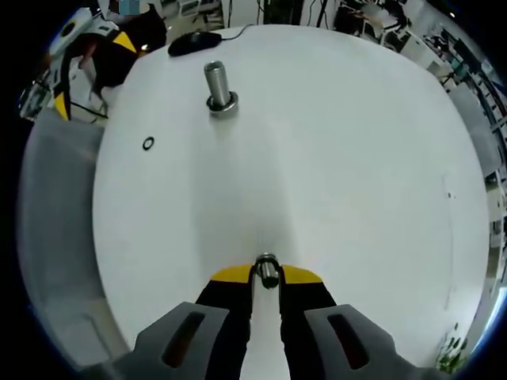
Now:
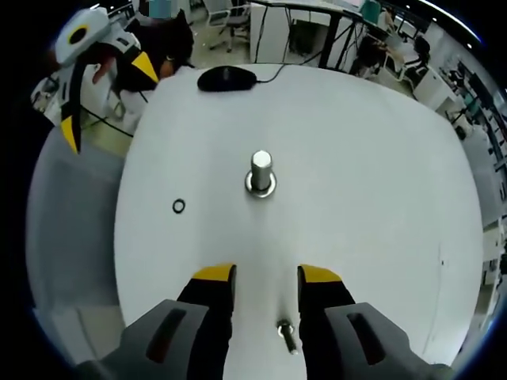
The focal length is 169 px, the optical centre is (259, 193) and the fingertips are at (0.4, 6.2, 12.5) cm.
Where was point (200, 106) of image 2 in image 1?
[170, 69]
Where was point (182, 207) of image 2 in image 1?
[151, 143]
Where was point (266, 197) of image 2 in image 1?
[229, 113]
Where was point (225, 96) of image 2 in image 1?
[193, 56]
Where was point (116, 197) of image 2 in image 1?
[95, 168]
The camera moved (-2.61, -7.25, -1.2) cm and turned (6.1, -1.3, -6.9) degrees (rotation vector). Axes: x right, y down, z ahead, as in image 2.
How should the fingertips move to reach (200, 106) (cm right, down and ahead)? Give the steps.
In image 1: (170, 69)
Lens distortion: too large to triangulate
Depth by eye ≈ 24.5 cm
Right of the camera ≈ -10.1 cm
Down from the camera ≈ -14.8 cm
From the fingertips = (right, down, depth) - fingertips = (-10.1, -14.8, 24.5) - (0.4, 6.2, 12.5) = (-10.5, -21.0, 12.0) cm
Would the fingertips close on that exact spot? no
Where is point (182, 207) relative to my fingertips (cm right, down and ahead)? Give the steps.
In image 1: (151, 143)
Lens distortion: too large to triangulate
Depth by eye ≈ 19.1 cm
Right of the camera ≈ -9.5 cm
Down from the camera ≈ 1.7 cm
From the fingertips = (right, down, depth) - fingertips = (-9.5, 1.7, 19.1) - (0.4, 6.2, 12.5) = (-9.9, -4.5, 6.6) cm
Would the fingertips close on that exact spot? no
